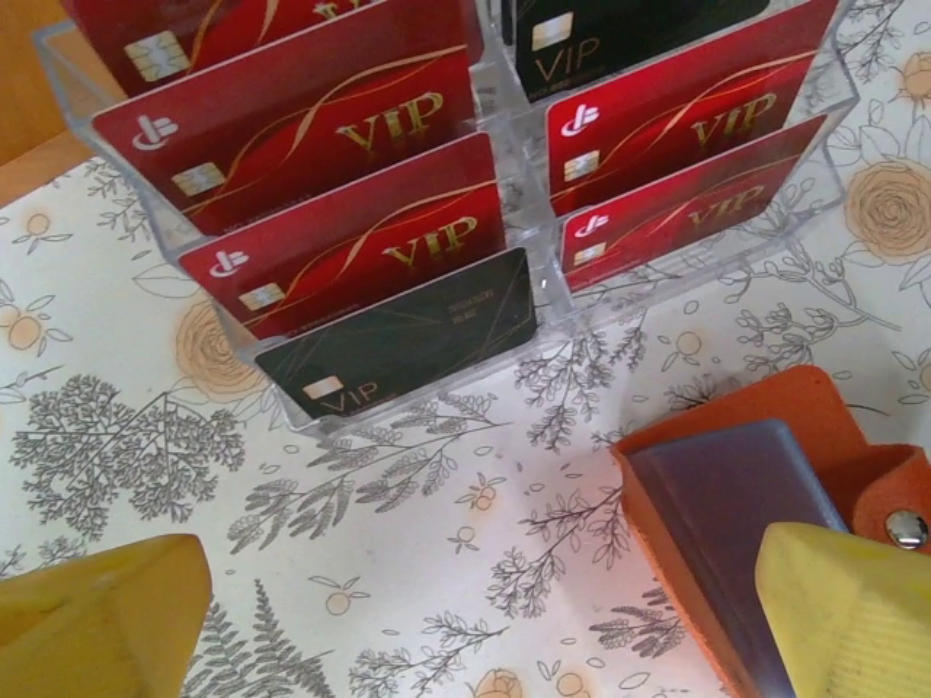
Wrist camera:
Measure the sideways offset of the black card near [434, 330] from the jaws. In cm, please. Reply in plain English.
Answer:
1.3 cm left, roughly.
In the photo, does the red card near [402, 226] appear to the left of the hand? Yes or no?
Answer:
yes
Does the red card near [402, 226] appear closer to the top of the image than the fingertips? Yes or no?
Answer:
Yes.
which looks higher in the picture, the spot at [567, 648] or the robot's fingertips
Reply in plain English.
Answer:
In the picture, the robot's fingertips appear higher than the spot at [567, 648].
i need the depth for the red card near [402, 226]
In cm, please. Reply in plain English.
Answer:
The depth is 15.9 cm.
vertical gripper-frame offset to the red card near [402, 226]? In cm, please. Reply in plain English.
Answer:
Should be 3.4 cm up.
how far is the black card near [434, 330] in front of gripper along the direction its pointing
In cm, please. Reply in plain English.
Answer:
9.1 cm in the pointing direction.
